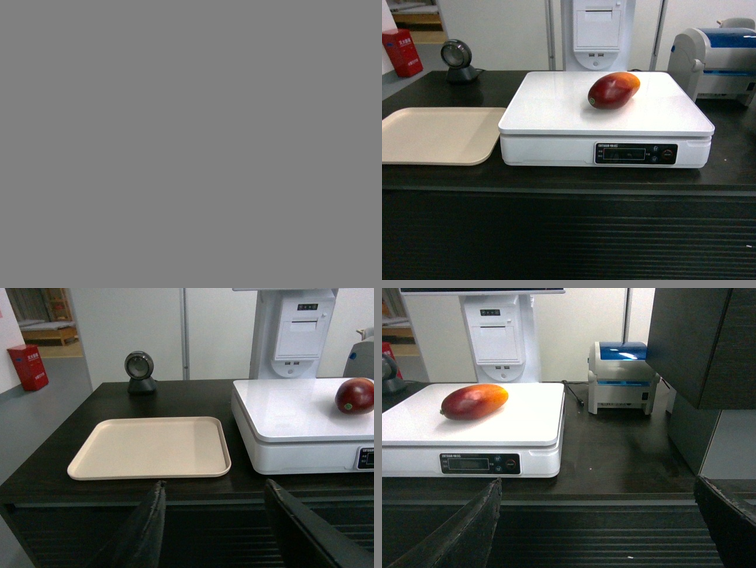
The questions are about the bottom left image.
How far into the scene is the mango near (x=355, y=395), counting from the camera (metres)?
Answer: Approximately 0.390 metres.
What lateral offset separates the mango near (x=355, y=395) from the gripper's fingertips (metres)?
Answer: Right by 0.264 metres.
